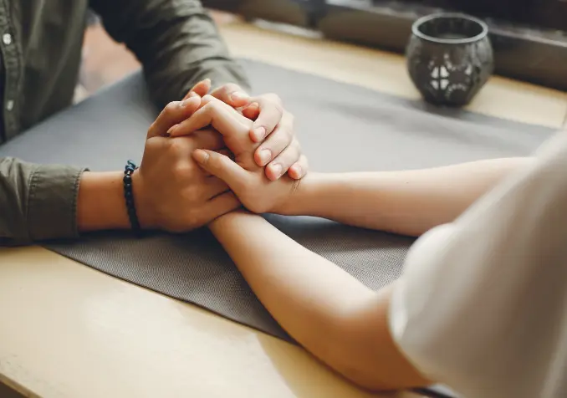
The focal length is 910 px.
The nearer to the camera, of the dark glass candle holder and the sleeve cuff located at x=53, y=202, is the sleeve cuff.
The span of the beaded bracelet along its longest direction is 3 inches.
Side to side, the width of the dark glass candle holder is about 4 inches.
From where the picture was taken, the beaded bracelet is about 35 inches away.
